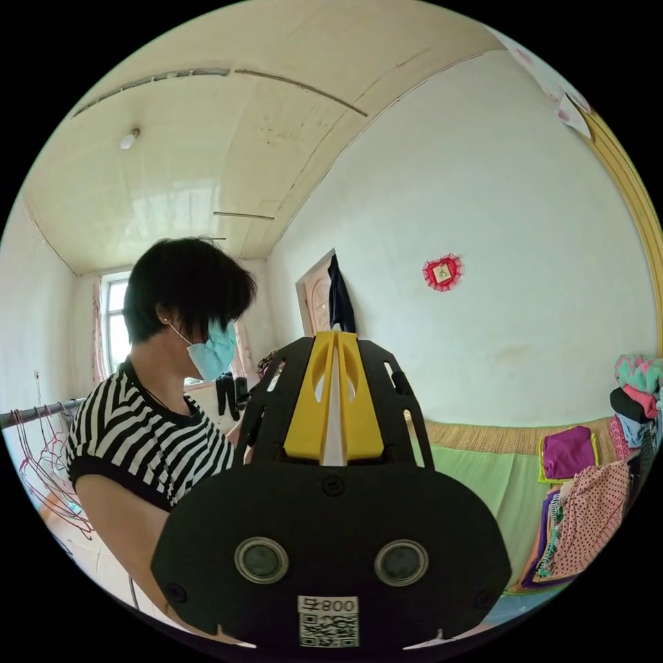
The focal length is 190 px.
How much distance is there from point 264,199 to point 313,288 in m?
2.12

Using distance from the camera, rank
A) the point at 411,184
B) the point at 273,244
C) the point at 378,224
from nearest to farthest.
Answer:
the point at 411,184
the point at 378,224
the point at 273,244

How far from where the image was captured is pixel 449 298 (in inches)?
62.57

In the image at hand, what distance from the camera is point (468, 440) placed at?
124.3 cm

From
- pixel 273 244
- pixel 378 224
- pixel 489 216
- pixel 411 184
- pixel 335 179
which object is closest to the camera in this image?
pixel 489 216

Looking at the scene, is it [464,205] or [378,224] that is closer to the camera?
[464,205]

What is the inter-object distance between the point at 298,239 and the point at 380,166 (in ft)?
7.95

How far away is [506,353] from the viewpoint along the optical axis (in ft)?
3.93

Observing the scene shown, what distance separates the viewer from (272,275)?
524.3cm

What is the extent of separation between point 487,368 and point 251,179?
427.1 cm

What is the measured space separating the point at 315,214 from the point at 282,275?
6.167ft

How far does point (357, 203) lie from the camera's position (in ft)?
7.72

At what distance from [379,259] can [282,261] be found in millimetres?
3222

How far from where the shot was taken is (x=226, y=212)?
3.21 m

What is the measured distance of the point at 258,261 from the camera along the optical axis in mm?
5568

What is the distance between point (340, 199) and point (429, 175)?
5.106 feet

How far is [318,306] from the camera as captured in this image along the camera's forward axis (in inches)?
142.72

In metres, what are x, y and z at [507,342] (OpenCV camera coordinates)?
(1.393, 0.038, 1.187)

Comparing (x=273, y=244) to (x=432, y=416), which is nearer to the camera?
(x=432, y=416)

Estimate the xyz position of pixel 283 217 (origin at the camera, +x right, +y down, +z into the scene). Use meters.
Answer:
(-1.178, -2.770, 3.895)

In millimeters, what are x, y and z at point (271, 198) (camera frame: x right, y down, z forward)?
(-1269, -2786, 3176)

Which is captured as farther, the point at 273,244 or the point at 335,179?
the point at 273,244

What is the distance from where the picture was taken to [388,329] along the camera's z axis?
2207 millimetres
